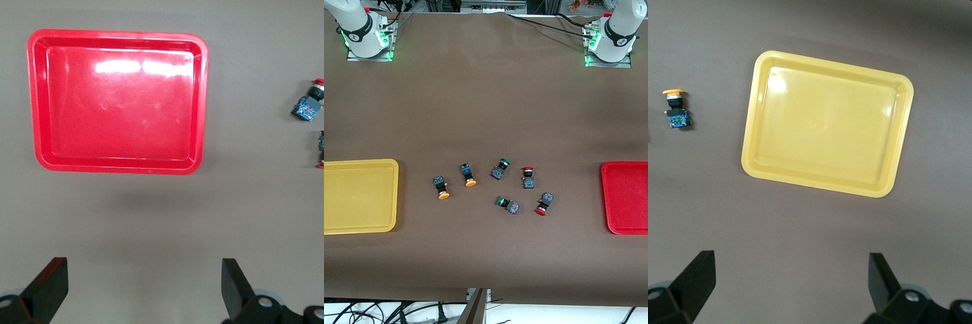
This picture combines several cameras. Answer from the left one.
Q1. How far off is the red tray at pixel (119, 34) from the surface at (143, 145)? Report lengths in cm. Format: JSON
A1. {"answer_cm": 21.3}

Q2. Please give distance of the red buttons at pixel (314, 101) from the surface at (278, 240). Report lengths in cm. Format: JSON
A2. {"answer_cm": 30.9}

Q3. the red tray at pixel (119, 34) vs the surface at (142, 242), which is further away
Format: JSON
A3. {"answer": "surface at (142, 242)"}

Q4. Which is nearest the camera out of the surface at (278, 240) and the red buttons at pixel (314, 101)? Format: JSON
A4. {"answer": "red buttons at pixel (314, 101)"}

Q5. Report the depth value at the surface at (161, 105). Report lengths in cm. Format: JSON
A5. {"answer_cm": 52.5}

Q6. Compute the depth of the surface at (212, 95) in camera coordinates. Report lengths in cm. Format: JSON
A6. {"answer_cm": 52.1}

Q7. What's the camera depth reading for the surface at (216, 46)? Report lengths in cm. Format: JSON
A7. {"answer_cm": 50.1}

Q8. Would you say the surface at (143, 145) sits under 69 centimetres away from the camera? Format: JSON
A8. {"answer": true}

